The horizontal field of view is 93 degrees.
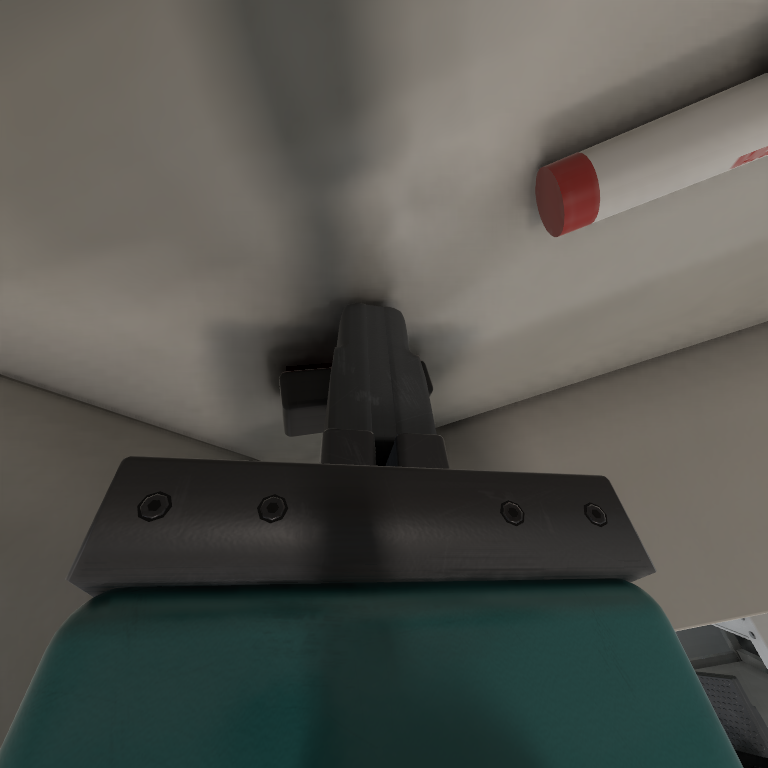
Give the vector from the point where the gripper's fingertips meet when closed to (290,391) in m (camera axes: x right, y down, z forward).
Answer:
(-0.029, 0.016, 0.006)

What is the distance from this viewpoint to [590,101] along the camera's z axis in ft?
0.264

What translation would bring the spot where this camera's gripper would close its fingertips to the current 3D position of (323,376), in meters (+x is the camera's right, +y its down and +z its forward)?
(-0.017, 0.010, 0.012)

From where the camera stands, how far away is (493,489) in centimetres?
7.0

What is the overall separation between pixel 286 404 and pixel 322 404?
0.043 feet

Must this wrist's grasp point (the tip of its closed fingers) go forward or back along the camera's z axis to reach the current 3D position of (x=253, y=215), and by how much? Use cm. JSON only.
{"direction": "back", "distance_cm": 4.5}

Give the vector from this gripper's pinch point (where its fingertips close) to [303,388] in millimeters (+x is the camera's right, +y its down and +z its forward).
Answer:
(-24, 15, 8)

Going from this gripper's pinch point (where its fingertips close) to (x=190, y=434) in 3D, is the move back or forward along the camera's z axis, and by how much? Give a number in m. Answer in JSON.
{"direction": "forward", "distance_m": 0.048}

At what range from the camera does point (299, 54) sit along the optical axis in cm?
6.2

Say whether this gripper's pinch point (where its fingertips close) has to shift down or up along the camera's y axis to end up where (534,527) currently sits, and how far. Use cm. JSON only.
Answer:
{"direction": "down", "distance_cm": 3.9}

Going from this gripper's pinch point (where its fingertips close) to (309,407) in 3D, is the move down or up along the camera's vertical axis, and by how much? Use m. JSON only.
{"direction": "down", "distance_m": 0.022}

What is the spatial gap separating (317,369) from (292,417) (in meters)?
0.021

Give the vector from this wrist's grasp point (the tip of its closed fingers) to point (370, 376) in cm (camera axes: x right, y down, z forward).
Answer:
(0.3, 1.1, -3.6)

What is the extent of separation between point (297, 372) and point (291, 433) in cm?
3.0

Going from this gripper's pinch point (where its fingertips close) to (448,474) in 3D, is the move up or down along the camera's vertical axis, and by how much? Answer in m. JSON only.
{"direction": "down", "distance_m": 0.031}

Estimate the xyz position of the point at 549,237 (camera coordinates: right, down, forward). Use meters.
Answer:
(0.052, -0.046, 0.115)

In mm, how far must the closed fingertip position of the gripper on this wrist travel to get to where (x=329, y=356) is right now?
22

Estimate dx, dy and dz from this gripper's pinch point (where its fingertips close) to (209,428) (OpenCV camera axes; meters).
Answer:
(-0.079, 0.035, 0.047)

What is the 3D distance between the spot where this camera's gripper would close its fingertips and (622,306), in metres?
0.121

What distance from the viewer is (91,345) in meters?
0.111
